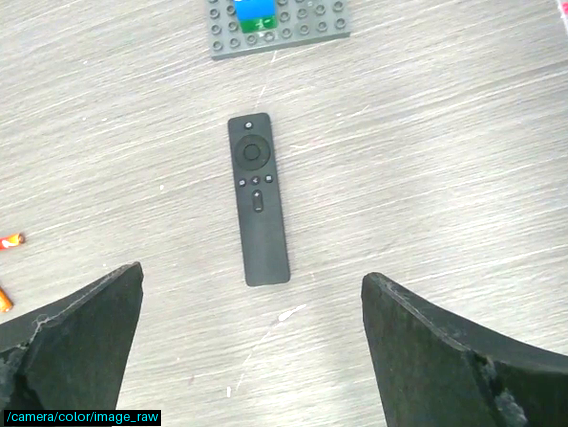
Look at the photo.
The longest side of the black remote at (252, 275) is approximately 6 inches.
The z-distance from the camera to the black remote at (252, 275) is 14 inches.
